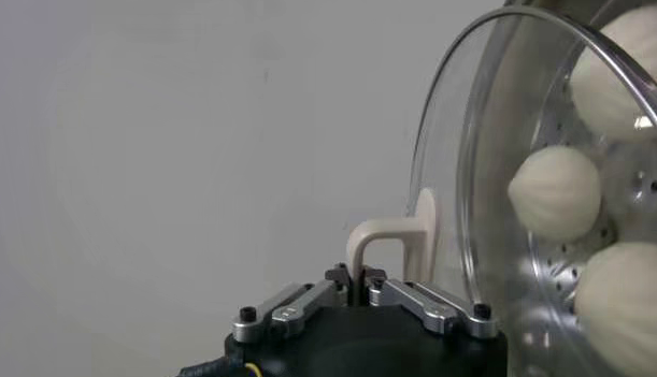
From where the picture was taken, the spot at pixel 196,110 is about 55.3 cm away.
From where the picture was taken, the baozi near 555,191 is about 26.2 cm away.
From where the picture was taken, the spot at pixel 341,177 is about 55.6 cm away.
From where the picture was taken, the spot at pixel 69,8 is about 54.4 cm away.
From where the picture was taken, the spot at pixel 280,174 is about 55.7 cm away.
